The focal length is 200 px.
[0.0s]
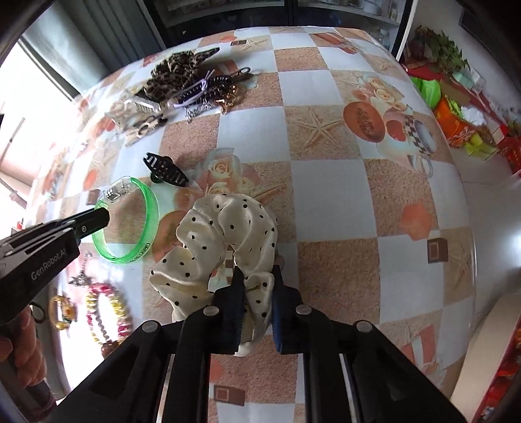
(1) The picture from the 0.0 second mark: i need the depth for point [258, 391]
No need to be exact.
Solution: 115 millimeters
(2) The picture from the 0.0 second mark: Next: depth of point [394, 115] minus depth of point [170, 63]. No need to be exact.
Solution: -23 millimeters
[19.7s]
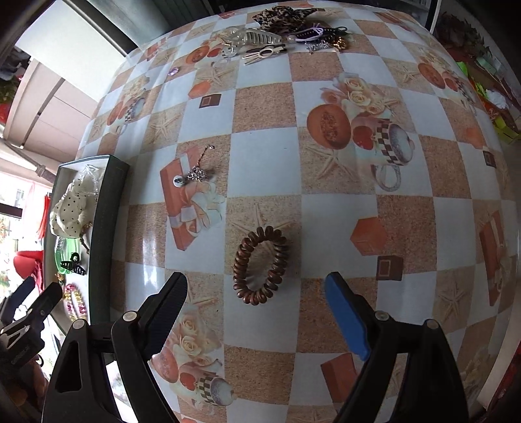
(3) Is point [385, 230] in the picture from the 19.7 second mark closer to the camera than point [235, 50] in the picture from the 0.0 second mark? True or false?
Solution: true
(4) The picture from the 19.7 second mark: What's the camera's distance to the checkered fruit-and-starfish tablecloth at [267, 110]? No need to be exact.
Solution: 179 millimeters
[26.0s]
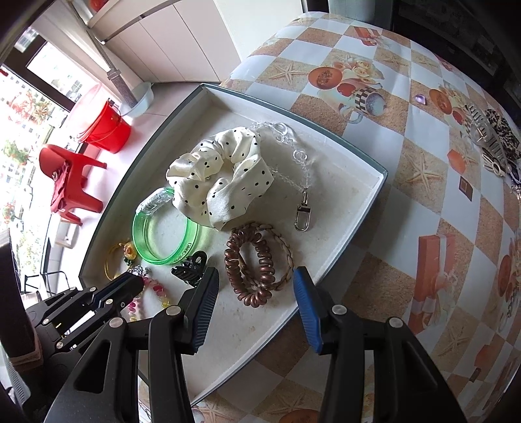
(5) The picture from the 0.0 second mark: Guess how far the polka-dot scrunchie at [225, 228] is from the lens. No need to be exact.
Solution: 121 millimeters
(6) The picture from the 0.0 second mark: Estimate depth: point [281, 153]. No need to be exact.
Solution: 159 millimeters
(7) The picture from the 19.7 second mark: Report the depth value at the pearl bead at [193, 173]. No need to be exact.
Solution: 186 millimeters
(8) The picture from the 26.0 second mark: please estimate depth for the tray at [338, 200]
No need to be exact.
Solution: 160 millimeters
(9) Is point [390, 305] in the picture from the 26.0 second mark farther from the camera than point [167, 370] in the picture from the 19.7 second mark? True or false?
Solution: false
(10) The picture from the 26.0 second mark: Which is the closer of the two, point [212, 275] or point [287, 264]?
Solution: point [212, 275]
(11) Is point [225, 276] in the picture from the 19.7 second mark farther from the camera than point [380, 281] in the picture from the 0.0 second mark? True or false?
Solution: true
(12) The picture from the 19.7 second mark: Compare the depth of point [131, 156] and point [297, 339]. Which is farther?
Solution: point [131, 156]
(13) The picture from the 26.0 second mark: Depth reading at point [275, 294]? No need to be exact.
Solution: 158 millimeters
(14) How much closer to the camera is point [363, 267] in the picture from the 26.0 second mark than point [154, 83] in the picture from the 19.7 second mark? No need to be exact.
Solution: 95 millimeters
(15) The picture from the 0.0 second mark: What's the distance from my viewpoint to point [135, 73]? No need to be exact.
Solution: 249 millimeters
